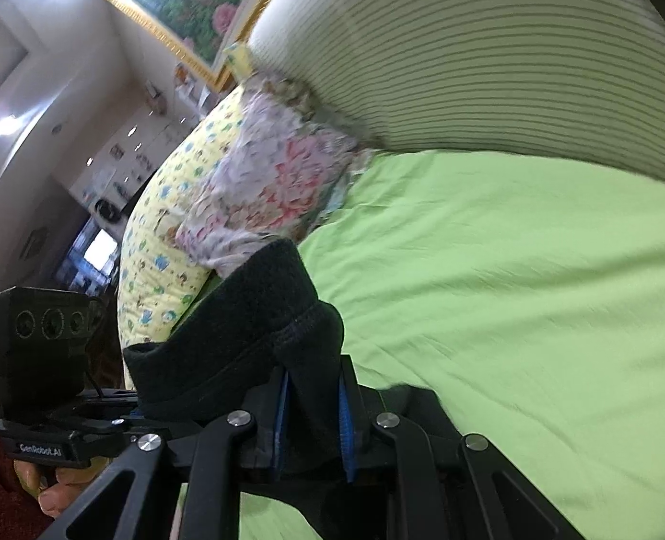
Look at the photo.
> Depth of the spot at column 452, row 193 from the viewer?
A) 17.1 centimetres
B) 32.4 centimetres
B)
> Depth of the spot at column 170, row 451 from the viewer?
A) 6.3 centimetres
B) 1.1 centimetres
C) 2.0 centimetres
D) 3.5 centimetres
A)
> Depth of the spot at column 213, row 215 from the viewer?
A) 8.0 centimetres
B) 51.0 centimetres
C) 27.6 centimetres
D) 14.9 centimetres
B)
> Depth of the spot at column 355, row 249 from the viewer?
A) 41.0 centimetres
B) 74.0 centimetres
A)
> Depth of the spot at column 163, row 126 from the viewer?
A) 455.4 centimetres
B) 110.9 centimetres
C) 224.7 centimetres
C)
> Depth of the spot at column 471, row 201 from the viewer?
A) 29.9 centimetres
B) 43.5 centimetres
A)
